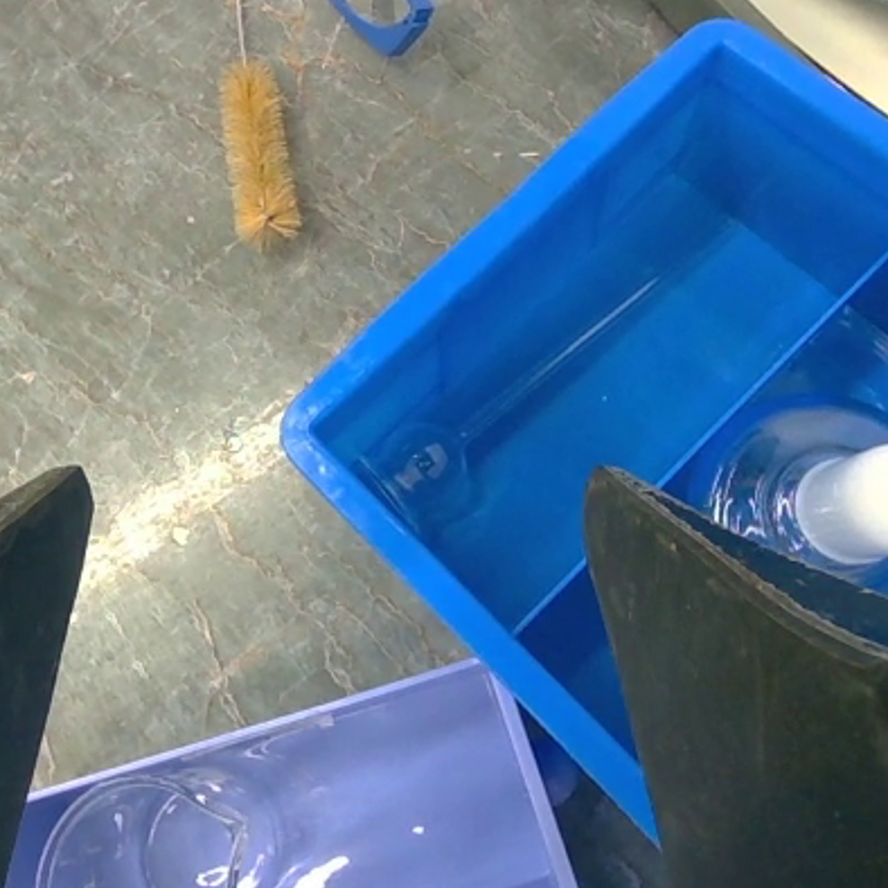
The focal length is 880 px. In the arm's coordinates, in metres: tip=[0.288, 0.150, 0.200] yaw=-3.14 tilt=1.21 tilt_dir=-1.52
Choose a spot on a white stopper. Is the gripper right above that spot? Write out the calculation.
White stopper: pixel (873, 505)
Going straight down, the gripper lands at: (405, 599)
Error right in the image: about 0.121 m
Error up in the image: about 0.010 m
Image right, in the arm's axes = (cos(yaw), sin(yaw)) = (cos(-3.14), sin(-3.14)) = (-1.000, -0.002)
Image up, in the arm's axes = (-sin(yaw), cos(yaw)) = (0.002, -1.000)
Move = error right * image right + error up * image up = 0.121 * (-1.000, -0.002) + 0.010 * (0.002, -1.000) = (-0.121, -0.010) m
New position = tip + move = (0.288, 0.150) + (-0.121, -0.010) = (0.167, 0.140) m
Distance to move = sqrt((-0.121)^2 + (-0.010)^2) = 0.121 m
Lined up (within 0.02 m)? 0.121 >= 0.02, so no
